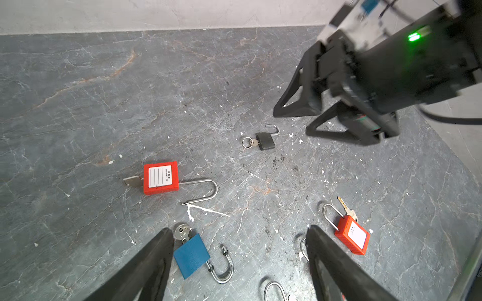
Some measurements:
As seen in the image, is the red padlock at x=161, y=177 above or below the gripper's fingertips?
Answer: above
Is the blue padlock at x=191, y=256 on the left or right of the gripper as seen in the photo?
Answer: left
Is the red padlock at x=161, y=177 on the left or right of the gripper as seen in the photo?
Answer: left
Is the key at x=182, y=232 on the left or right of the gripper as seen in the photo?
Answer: left
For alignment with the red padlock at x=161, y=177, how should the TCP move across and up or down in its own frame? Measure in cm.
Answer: left by 11.1cm, then down by 6.2cm
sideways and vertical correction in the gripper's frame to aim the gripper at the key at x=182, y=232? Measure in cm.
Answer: left by 7.7cm, then down by 12.0cm
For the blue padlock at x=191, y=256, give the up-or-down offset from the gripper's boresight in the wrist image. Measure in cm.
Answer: down by 13.4cm
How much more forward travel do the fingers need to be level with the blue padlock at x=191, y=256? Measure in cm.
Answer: approx. 7.3cm
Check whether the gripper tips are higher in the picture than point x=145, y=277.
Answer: yes
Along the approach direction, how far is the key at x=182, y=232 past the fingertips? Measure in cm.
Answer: approx. 9.5cm
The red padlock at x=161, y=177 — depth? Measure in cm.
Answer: approx. 24.1cm
